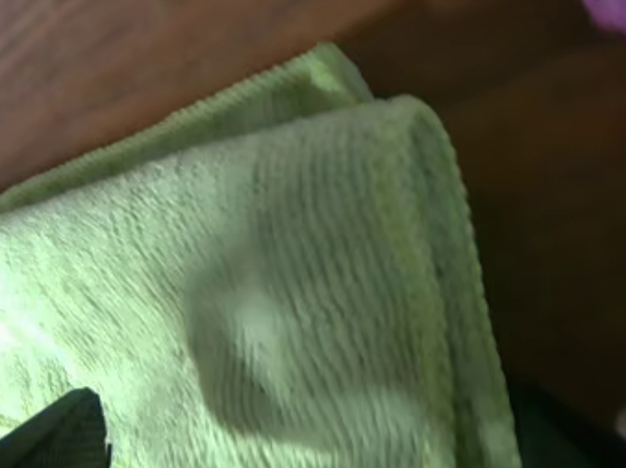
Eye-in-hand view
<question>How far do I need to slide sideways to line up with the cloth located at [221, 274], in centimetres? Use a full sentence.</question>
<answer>I need to move sideways to line up with the cloth located at [221, 274], and the move is 1.3 centimetres to the left.</answer>
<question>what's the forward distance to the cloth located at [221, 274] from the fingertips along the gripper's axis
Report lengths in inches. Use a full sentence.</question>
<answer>Ignoring sideways offset, the cloth located at [221, 274] is ahead of the fingertips along the tool axis by 0.7 inches.</answer>
